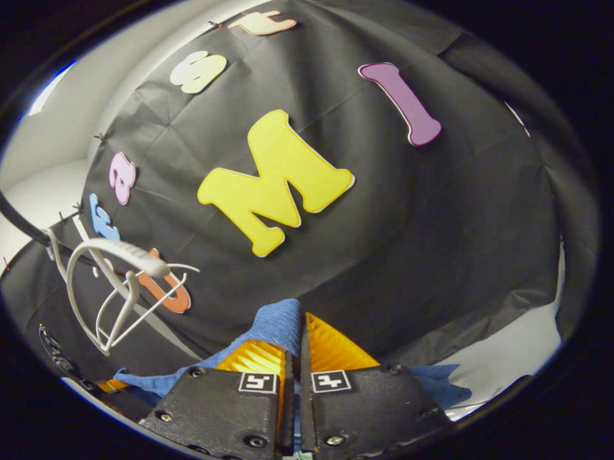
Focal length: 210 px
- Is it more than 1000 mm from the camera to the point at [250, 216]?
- No
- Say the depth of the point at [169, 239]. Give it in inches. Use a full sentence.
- From the lens, the point at [169, 239] is about 22.4 in away.
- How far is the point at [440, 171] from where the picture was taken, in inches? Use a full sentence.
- The z-distance from the camera to the point at [440, 171] is 17.1 in.
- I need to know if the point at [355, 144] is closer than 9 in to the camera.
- No
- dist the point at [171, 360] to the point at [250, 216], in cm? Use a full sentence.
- Taking depth into account, the point at [171, 360] and the point at [250, 216] are 81.0 cm apart.
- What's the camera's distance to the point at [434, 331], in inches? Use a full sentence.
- Looking through the camera, the point at [434, 331] is about 24.2 in away.
